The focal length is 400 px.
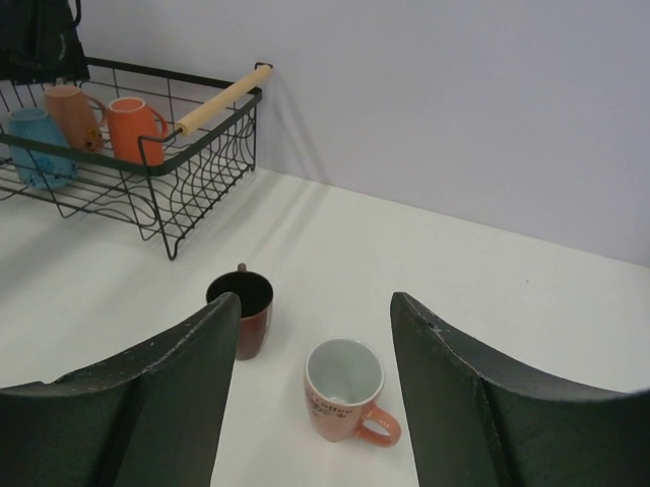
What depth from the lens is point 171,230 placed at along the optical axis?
1.958ft

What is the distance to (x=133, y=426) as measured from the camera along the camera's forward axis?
64 millimetres

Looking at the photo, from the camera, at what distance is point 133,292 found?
0.499m

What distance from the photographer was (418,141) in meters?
0.637

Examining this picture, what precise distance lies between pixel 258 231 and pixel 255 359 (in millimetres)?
233

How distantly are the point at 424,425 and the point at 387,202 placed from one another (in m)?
0.625

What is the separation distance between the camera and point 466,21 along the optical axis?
52.1 centimetres

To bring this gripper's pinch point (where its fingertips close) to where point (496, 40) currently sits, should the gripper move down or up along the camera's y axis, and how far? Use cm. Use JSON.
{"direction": "up", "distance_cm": 29.5}

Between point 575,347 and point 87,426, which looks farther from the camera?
point 575,347

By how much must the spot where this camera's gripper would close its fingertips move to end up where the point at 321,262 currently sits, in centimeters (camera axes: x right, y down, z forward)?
(-0.1, 0.2, 42.4)

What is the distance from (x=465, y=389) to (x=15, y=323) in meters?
0.536

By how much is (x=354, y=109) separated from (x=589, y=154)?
0.352m

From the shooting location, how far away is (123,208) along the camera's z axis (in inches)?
24.98

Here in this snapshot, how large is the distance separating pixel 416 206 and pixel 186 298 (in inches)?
16.50

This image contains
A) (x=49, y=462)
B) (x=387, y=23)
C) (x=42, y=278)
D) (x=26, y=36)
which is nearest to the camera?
(x=49, y=462)

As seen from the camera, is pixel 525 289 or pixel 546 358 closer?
pixel 546 358

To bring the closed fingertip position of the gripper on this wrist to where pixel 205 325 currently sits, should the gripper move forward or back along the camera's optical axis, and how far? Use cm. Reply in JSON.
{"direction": "back", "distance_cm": 4.2}

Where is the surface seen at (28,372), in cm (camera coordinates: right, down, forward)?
(-30.3, 12.9, 40.3)

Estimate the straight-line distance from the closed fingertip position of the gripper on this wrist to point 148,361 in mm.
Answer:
75

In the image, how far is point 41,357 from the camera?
41.8cm

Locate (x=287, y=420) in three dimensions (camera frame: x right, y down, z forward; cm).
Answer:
(-3.6, 17.0, 38.8)

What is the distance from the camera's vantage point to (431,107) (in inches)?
23.67

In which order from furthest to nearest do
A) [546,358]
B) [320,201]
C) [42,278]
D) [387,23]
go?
[320,201] → [387,23] → [42,278] → [546,358]

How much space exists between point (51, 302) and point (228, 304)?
0.460 m

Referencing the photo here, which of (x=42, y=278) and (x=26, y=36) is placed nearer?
(x=26, y=36)

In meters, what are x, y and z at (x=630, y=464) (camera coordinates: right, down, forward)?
(0.032, 0.023, 0.041)

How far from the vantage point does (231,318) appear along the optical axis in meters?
0.132
